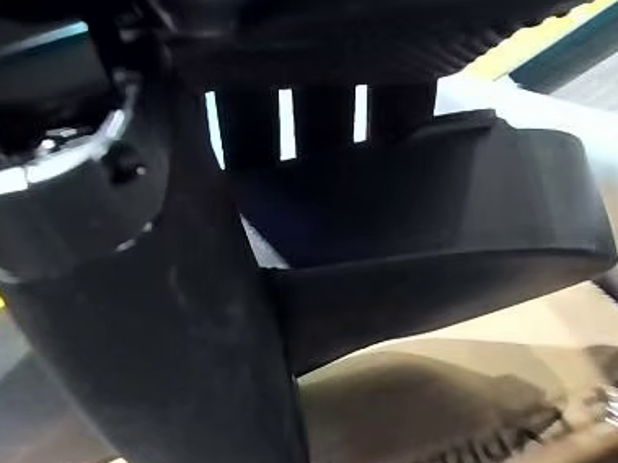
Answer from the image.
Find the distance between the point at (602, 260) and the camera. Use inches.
3.4
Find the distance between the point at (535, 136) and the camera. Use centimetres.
9.3
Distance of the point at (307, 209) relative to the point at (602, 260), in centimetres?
5.0
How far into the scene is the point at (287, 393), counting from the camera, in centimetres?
8.0
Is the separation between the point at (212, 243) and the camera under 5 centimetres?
no
